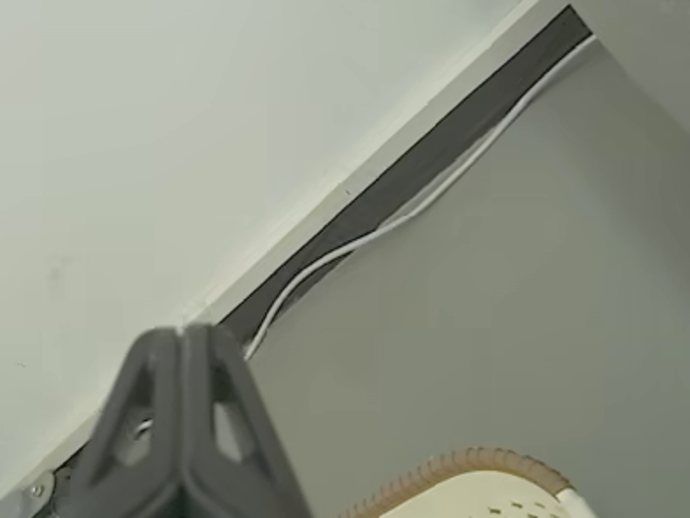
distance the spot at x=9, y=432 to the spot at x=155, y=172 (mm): 334
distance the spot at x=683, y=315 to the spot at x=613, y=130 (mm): 152
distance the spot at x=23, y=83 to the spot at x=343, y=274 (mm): 308
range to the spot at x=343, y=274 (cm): 75.5
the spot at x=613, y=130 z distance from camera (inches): 25.1
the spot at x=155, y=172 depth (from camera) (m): 0.684
